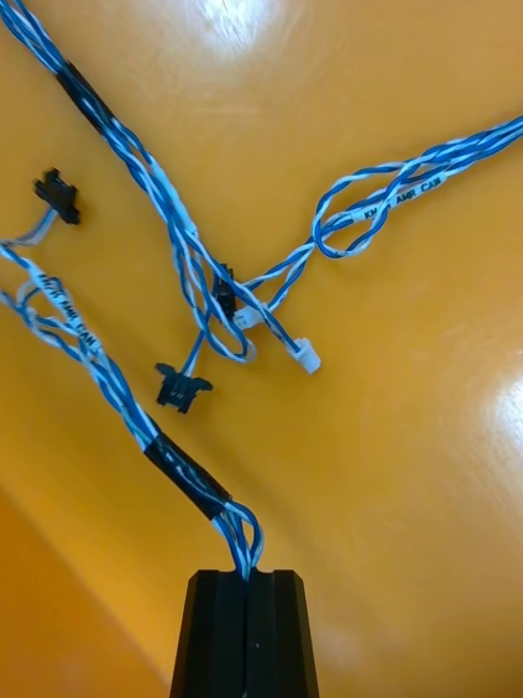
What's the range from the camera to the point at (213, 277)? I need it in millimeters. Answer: about 127 mm
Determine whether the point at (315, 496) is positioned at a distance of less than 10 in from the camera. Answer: yep
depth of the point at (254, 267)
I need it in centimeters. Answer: about 12.7 cm
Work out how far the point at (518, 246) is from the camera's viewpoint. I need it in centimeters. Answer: about 11.9 cm
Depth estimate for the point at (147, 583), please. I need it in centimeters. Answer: about 14.8 cm
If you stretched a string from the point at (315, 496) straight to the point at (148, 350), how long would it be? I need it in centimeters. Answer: about 6.2 cm
